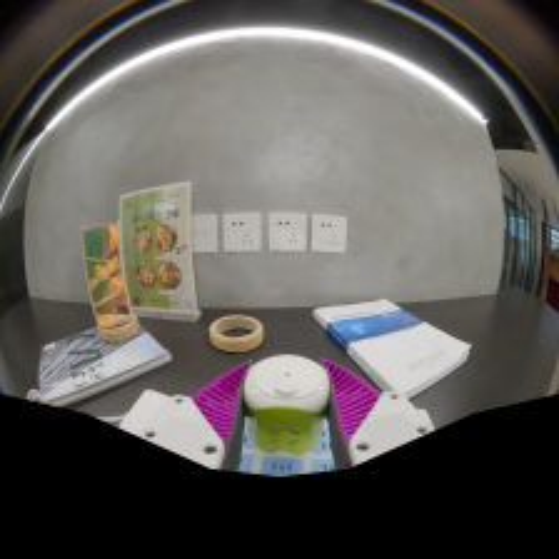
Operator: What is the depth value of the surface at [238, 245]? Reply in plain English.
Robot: Maybe 0.602 m.
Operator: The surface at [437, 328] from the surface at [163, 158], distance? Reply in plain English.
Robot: approx 0.943 m
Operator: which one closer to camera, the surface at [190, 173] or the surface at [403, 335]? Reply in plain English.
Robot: It's the surface at [403, 335].
